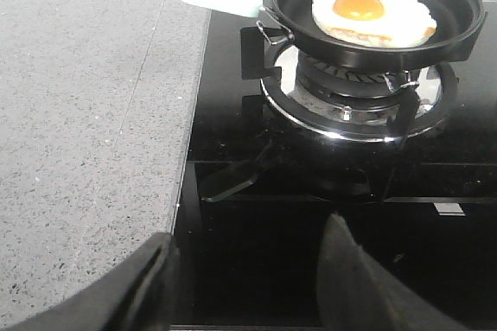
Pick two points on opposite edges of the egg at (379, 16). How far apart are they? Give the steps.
Physical size ≈ 9.6 cm
Edges: (312, 14), (433, 19)
Size in pixels = √((433 - 312)² + (19 - 14)²) = 121 px
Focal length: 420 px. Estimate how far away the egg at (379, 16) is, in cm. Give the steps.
Distance from the camera = focal length × physical size / size in pixels = 420 × 9.6 / 121 = 33.3 cm
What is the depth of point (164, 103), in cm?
38.8
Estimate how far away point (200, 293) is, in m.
0.256
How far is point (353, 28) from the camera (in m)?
0.333
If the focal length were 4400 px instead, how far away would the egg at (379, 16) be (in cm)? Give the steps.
Distance from the camera = focal length × physical size / size in pixels = 4400 × 9.6 / 121 = 349.1 cm
